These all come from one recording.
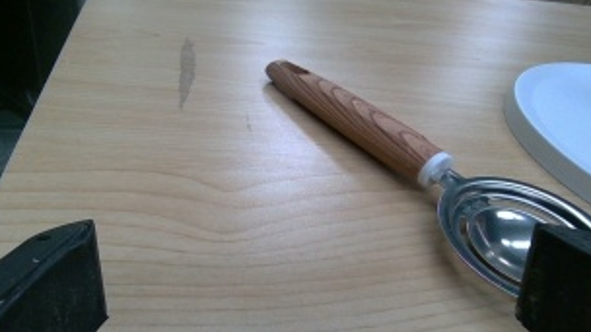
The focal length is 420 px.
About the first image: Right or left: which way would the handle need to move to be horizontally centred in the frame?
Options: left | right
left
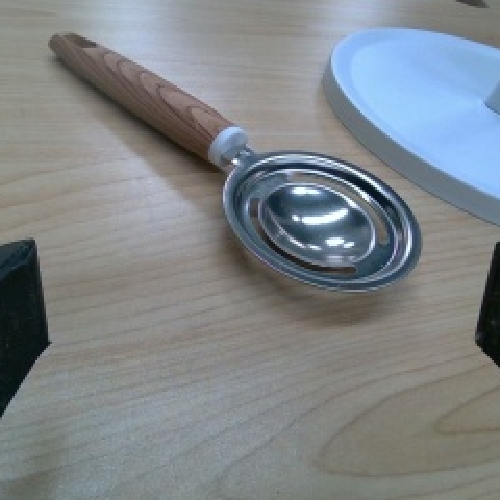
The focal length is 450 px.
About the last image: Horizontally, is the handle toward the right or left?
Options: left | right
left
